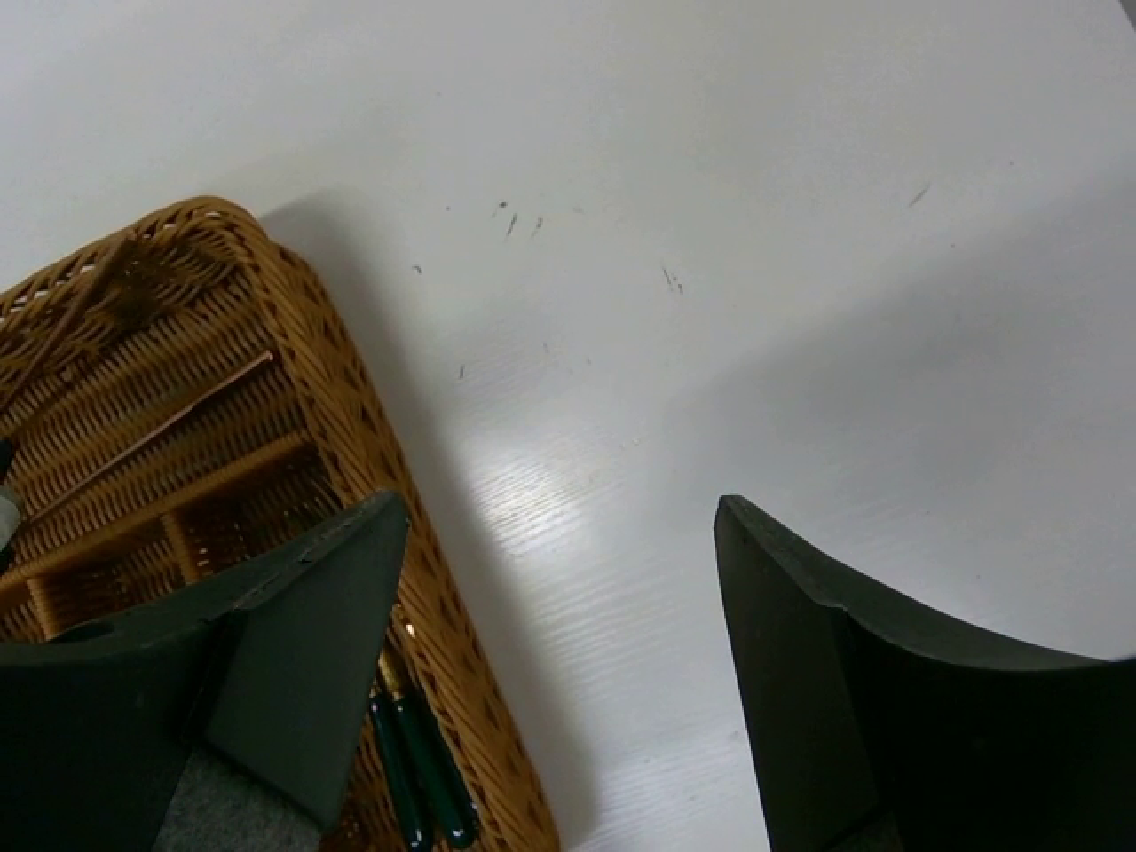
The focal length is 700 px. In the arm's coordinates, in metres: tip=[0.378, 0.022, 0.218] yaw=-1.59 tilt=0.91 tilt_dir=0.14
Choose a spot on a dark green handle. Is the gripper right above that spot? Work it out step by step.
Dark green handle: at (416, 826)
Spot straight below the gripper: (655, 468)
Gap right in the picture ≈ -0.117 m
Gap up in the picture ≈ -0.180 m
Picture right, in the arm's axes = (cos(yaw), sin(yaw)) = (cos(-1.59), sin(-1.59)) = (-0.019, -1.000)
Picture up, in the arm's axes = (-sin(yaw), cos(yaw)) = (1.000, -0.019)
Move = gap right × picture right + gap up × picture up = -0.117 × (-0.019, -1.000) + (-0.180) × (1.000, -0.019) = (-0.178, 0.120) m
Goal = tip + move = (0.378, 0.022) + (-0.178, 0.120) = (0.200, 0.142) m
Length of the move = √((-0.178)² + 0.120²) = 0.215 m
Lined up (within 0.02 m)? 0.215 ≥ 0.02, so no
